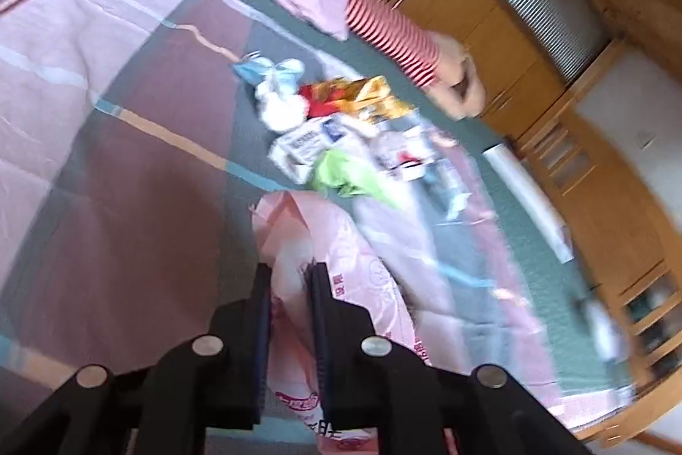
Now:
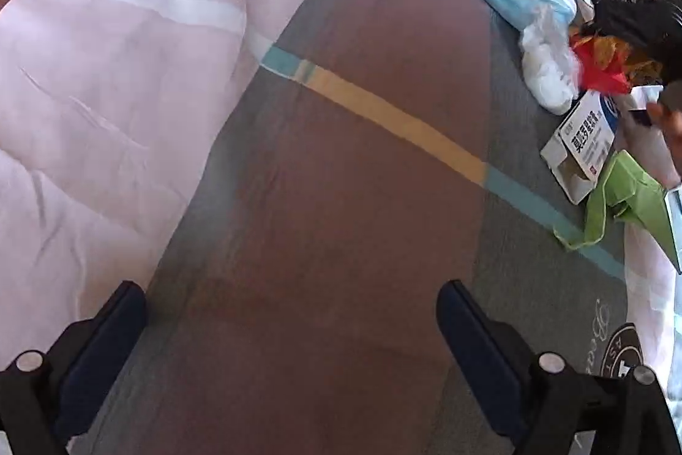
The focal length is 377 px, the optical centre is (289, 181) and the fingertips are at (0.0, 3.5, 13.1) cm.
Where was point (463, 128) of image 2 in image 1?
[213, 142]
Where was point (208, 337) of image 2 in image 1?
[77, 229]
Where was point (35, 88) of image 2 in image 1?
out of view
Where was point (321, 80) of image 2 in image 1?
[127, 116]
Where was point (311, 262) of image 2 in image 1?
[129, 199]
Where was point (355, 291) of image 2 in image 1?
[154, 214]
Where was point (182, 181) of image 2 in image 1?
[58, 157]
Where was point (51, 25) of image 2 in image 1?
out of view
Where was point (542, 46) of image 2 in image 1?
[270, 94]
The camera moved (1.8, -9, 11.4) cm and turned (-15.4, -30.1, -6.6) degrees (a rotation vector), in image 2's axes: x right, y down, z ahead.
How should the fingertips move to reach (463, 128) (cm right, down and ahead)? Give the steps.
Same point in image 1: (213, 142)
Lens distortion: noticeable, but triangulation still works here
Corrected for the turn = (213, 142) rotated by (15.4, 30.1, 6.6) degrees = (432, 31)
Shift in y = 31 - 128 = -97 px
Pixels from centre = 31 - 181 = -150 px
Depth = (focal length · move down - pixels from centre · move ahead) / shift = (377 · (-9) - (-150) · 11.4) / (-97) = (-3393 - (-1710)) / (-97) = -1683 / (-97) = 17.4 cm
Right of the camera ≈ 8.9 cm
Down from the camera ≈ -2.6 cm
From the fingertips = (right, down, depth) - fingertips = (8.9, -2.6, 17.4) - (0.0, 3.5, 13.1) = (8.9, -6.1, 4.3) cm
Between the fingers? no
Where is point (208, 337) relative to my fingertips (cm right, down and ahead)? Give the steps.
Same point in image 1: (77, 229)
Lens distortion: noticeable, but triangulation still works here
Corrected for the turn = (77, 229) rotated by (15.4, 30.1, 6.6) degrees = (296, 114)
Shift in y = 114 - 337 = -223 px
Pixels from centre = 114 - 181 = -67 px
Depth = (focal length · move down - pixels from centre · move ahead) / shift = (377 · (-9) - (-67) · 11.4) / (-223) = (-3393 - (-763.8)) / (-223) = -2629.2 / (-223) = 11.8 cm
Right of the camera ≈ -2.7 cm
Down from the camera ≈ 5.3 cm
From the fingertips = (right, down, depth) - fingertips = (-2.7, 5.3, 11.8) - (0.0, 3.5, 13.1) = (-2.7, 1.8, -1.3) cm
Between the fingers? maybe
